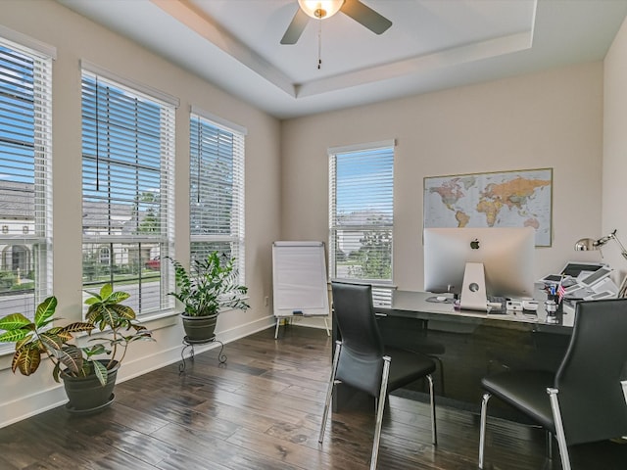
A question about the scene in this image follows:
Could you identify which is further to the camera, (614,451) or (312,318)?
(312,318)

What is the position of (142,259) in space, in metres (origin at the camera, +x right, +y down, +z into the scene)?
(-1.61, 0.23, 3.32)

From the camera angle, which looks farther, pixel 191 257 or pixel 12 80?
pixel 191 257

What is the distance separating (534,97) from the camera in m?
3.64

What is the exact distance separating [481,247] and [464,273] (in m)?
0.20

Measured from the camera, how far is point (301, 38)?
3307 millimetres

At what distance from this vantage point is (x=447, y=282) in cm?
233

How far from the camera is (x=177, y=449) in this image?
2096mm

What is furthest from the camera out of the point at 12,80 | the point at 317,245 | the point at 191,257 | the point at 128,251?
the point at 317,245

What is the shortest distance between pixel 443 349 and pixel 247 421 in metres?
1.42

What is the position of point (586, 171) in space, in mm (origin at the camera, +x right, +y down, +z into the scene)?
(2645, -613, 3426)

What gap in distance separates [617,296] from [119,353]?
3.86m

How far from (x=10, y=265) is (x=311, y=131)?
3.65 m

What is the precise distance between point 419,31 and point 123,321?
3450 millimetres

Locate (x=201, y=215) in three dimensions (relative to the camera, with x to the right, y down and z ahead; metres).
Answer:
(-1.25, -0.21, 3.95)

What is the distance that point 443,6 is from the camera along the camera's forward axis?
2803 millimetres

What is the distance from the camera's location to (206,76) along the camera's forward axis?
3.79 m

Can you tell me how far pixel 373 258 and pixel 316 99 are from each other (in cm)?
213

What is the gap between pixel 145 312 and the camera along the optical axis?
131 inches

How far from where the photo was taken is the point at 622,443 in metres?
2.13

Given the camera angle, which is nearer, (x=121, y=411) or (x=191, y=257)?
(x=121, y=411)

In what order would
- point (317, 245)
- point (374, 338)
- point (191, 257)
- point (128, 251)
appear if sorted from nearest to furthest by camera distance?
point (374, 338), point (128, 251), point (191, 257), point (317, 245)

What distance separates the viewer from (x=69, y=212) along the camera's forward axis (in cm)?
272
